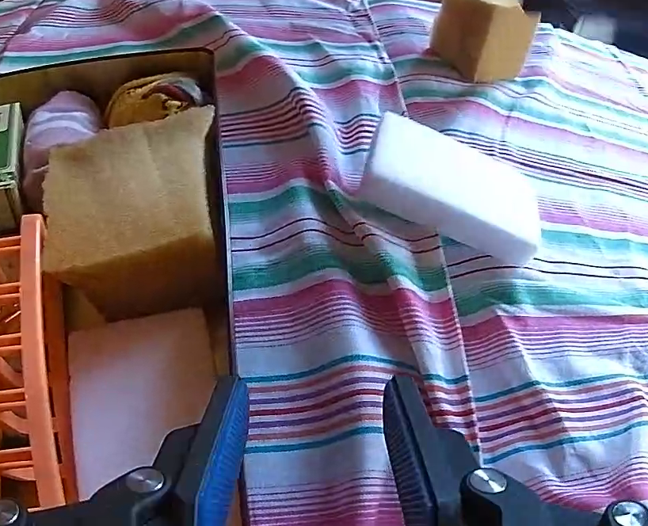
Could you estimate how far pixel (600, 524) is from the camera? Around 0.065 metres.
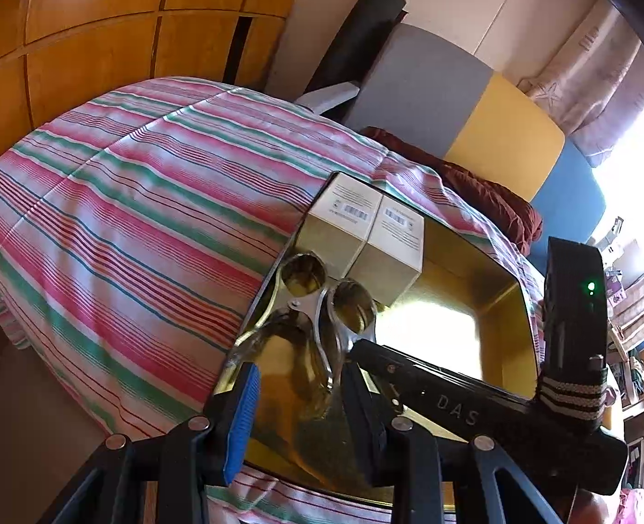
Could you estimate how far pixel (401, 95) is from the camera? Around 0.853 metres.
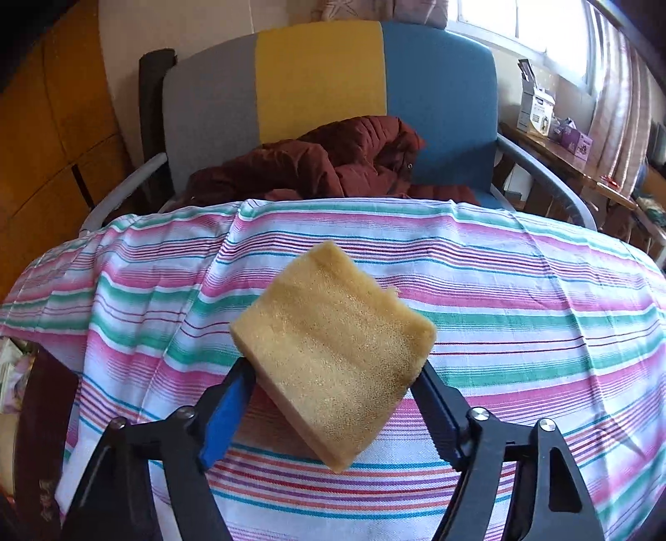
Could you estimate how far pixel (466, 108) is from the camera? Around 0.540 metres.
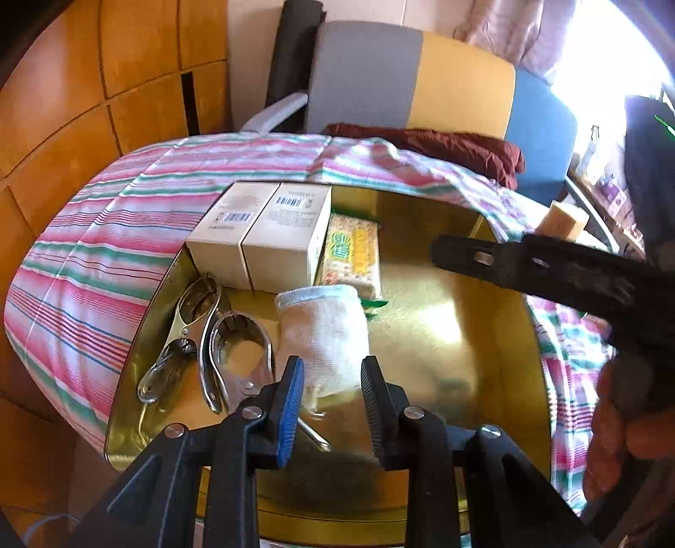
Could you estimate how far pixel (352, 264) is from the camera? Around 0.216 metres.
